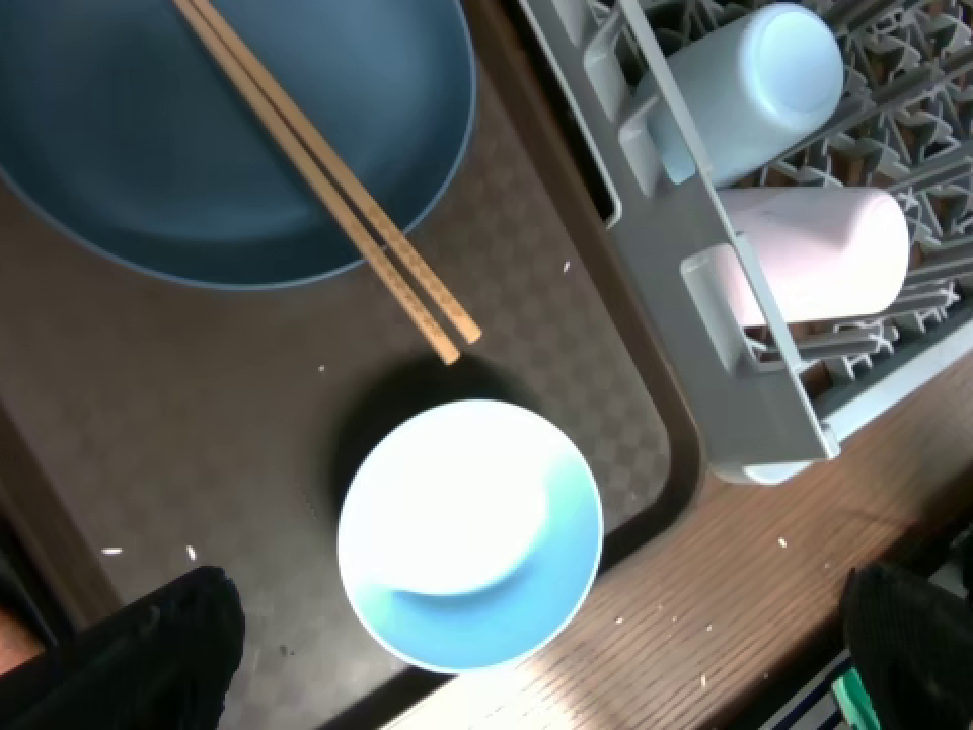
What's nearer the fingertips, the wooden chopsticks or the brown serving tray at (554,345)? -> The wooden chopsticks
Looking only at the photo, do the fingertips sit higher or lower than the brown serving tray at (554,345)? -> Lower
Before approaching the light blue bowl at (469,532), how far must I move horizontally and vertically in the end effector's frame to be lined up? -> 3.4 cm left; 15.2 cm down
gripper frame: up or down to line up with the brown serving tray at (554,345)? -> Down
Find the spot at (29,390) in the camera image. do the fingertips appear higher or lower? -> Lower
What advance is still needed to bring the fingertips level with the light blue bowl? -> 19.5 cm
